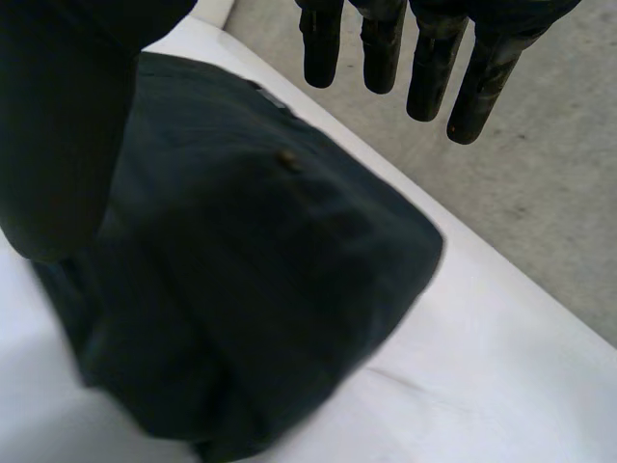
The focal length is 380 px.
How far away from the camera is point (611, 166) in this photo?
547 mm

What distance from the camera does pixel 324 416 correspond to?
197 mm

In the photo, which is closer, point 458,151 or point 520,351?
point 520,351

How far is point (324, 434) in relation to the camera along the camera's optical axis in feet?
0.615

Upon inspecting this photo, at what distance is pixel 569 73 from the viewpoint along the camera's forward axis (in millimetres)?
560

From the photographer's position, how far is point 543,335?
1.524 ft

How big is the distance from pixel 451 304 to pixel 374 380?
0.188 meters

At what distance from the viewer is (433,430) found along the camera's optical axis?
0.231 metres

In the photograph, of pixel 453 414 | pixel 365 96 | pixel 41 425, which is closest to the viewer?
pixel 41 425

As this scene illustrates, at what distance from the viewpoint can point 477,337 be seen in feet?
1.198

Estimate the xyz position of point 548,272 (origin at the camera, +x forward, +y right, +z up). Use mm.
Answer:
(605, 390, -71)

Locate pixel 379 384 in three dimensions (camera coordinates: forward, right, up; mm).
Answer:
(237, 47, -98)

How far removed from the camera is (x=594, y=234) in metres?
0.567

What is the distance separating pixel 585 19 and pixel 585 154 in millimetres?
192

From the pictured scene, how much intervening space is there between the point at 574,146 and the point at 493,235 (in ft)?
0.585

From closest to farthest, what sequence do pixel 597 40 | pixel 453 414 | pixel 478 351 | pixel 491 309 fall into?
pixel 453 414 < pixel 478 351 < pixel 491 309 < pixel 597 40

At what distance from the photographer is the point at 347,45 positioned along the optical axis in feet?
2.425

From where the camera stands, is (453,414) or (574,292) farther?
(574,292)

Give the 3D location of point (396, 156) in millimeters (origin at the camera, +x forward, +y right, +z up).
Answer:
(716, 172, 135)

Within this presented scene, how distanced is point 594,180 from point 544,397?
0.377 meters

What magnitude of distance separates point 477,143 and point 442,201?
11.3cm

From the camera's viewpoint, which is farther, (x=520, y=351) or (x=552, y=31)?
(x=552, y=31)

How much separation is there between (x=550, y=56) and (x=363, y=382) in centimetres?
59.4
